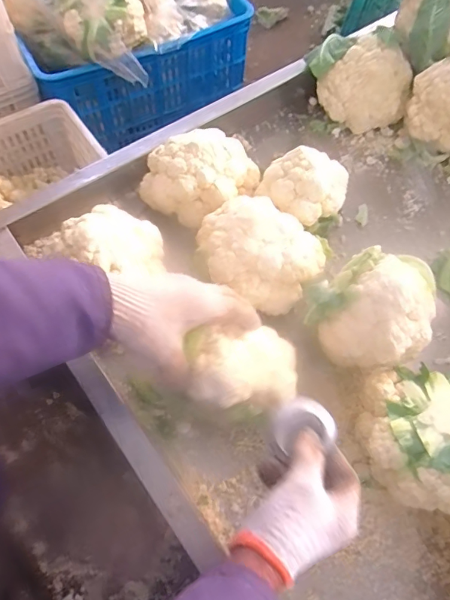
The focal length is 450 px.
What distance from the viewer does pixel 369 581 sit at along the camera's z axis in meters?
0.490

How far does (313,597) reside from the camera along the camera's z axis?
1.575ft

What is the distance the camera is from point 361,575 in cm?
49.2

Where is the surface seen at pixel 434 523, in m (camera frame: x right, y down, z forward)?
(0.242, 0.257, 0.518)

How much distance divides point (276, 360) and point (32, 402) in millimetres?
598

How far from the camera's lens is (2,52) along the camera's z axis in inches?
33.68

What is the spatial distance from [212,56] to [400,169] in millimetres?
572

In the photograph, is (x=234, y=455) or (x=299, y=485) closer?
(x=299, y=485)

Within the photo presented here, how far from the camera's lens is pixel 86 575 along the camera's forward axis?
0.767 meters

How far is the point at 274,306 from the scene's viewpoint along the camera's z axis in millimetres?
565

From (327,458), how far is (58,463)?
0.600 m

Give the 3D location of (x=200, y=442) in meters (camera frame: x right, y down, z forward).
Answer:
(-0.031, 0.175, 0.552)

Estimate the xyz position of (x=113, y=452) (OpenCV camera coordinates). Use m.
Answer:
(-0.212, 0.290, 0.853)

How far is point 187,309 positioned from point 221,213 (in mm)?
197

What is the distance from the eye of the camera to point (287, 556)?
1.187 ft

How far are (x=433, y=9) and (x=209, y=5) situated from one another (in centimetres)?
52.1

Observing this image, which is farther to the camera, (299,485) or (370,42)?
(370,42)

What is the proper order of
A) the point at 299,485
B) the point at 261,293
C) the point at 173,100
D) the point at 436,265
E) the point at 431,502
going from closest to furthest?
the point at 299,485, the point at 431,502, the point at 261,293, the point at 436,265, the point at 173,100

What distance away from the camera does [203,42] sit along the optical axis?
3.363 feet

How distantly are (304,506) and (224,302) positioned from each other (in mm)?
198

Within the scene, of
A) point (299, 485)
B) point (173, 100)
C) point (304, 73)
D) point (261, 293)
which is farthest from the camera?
point (173, 100)

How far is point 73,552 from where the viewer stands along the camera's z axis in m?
0.778

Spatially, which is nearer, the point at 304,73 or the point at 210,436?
the point at 210,436
